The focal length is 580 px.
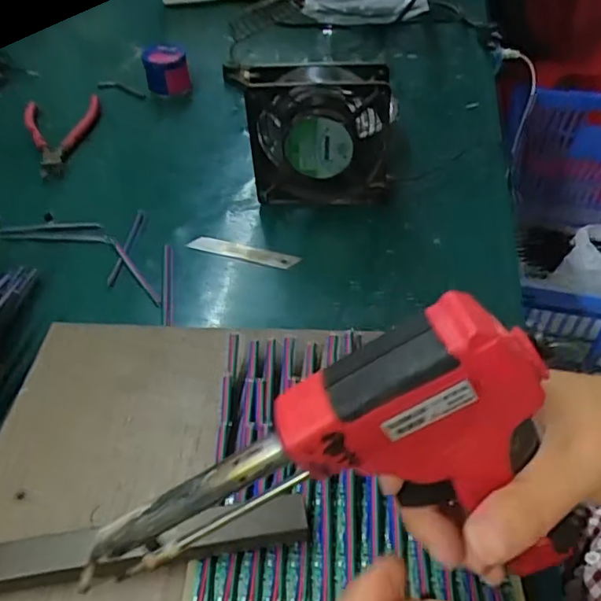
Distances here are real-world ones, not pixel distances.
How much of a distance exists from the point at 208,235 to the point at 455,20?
0.514m

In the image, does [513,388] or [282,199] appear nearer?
[513,388]

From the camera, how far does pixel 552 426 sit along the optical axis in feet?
0.734

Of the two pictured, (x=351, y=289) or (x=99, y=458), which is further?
(x=351, y=289)

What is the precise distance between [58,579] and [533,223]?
1.389m

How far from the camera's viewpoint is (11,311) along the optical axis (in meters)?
0.472

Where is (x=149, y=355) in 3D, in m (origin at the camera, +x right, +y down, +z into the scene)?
(-0.103, 0.037, 0.398)

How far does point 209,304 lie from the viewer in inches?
18.47

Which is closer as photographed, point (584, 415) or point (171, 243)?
point (584, 415)

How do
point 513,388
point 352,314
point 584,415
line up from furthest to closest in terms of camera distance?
1. point 352,314
2. point 584,415
3. point 513,388

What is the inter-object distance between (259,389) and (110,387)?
10.2cm

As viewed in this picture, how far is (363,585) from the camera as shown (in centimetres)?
20.7

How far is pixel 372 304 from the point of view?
0.465 meters

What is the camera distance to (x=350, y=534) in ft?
1.004

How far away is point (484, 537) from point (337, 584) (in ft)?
0.350

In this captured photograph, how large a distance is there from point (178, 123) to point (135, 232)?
186 mm

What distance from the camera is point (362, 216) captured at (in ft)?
1.762

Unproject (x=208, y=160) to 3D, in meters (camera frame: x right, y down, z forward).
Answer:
(-0.096, -0.145, 0.607)

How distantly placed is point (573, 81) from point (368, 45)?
0.852 meters

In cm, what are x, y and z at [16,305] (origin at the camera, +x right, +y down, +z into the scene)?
(-23.0, 0.4, 47.3)

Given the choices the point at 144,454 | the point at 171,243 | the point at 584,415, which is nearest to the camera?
the point at 584,415

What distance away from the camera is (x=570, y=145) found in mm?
1360

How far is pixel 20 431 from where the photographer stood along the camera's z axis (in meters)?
0.360
